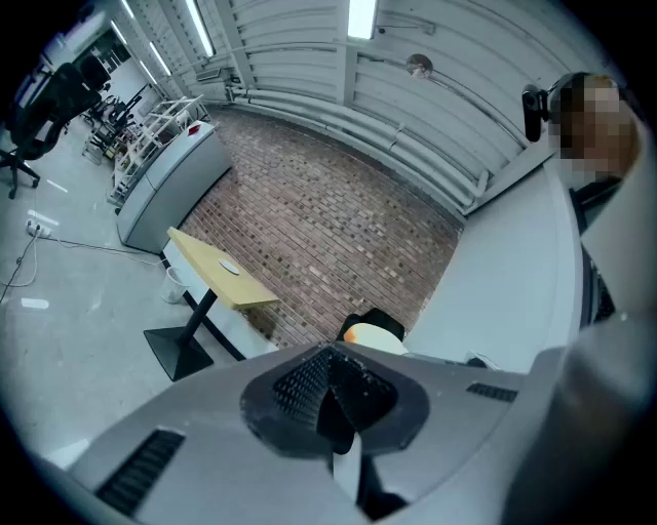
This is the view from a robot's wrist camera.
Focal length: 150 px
1. From this vantage point, how far off is pixel (280, 334)?
(A) 1.3 metres
(B) 1.9 metres
(C) 3.0 metres
(A) 1.3 metres
2. Distance from pixel (309, 289) to pixel (365, 205)?
(A) 1.0 metres
(B) 0.5 metres
(C) 0.1 metres
(D) 0.2 metres
(A) 1.0 metres
3. What's the camera's distance to pixel (373, 194)?
(A) 1.5 metres
(B) 1.0 metres
(C) 3.5 metres
(D) 2.3 metres
(A) 1.5 metres
4. Does pixel (428, 263) sit beyond the 0.9 metres mark from the camera?
(A) Yes
(B) No
(A) Yes
5. How far from pixel (280, 334) is pixel (373, 194)?
(A) 5.6 metres
(B) 1.7 metres
(C) 3.1 metres
(D) 0.9 metres
(B) 1.7 metres
6. What distance separates pixel (293, 176) from the camera?
(A) 1.6 metres
(B) 3.4 metres
(C) 0.3 metres
(D) 0.7 metres
(A) 1.6 metres
